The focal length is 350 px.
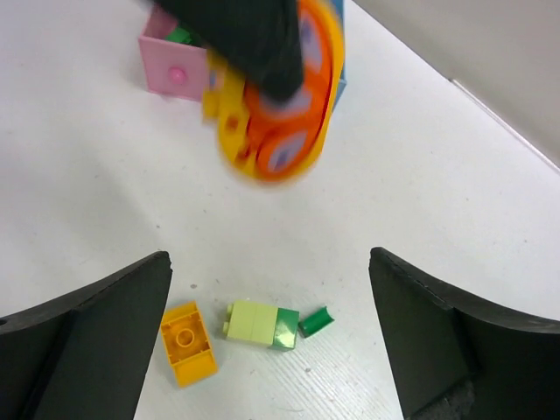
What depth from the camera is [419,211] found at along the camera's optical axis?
41.4 cm

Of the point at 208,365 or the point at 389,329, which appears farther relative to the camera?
the point at 208,365

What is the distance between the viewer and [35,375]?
68 mm

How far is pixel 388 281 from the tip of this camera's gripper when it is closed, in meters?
0.051

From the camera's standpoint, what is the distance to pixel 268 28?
9.7 centimetres

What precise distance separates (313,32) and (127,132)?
0.330 m

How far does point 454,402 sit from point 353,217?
32.0 centimetres

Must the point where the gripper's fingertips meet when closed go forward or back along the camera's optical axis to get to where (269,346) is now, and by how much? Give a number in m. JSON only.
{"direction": "forward", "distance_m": 0.149}

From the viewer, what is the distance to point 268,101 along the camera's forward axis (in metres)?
0.109

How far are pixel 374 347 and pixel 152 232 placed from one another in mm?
244

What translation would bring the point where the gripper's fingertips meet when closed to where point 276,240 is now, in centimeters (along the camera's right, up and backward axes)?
(0.0, -1.0, -21.2)

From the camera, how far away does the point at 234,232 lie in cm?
35.6

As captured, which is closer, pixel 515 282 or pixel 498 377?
pixel 498 377

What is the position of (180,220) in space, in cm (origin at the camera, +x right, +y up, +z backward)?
(-10.2, -0.8, -35.0)

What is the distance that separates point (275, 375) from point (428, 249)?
0.220 metres

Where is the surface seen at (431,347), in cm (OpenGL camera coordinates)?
(3.9, -3.5, -8.8)

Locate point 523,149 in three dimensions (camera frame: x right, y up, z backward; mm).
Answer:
(355, 93, -502)

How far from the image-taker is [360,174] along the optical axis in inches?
16.56

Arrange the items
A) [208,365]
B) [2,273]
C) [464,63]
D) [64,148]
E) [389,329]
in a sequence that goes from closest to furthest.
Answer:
1. [389,329]
2. [208,365]
3. [2,273]
4. [64,148]
5. [464,63]

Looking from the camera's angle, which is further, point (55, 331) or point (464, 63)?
point (464, 63)

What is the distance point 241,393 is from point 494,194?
1.295ft

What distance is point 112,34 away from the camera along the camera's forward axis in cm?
44.1

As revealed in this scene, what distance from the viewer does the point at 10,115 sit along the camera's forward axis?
36.4cm

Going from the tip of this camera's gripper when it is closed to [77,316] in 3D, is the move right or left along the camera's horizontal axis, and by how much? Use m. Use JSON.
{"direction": "left", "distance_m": 0.044}

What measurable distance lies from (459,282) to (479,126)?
0.255 m

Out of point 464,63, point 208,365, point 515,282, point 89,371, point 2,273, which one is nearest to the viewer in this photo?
point 89,371

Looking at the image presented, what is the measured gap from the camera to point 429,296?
9.1cm
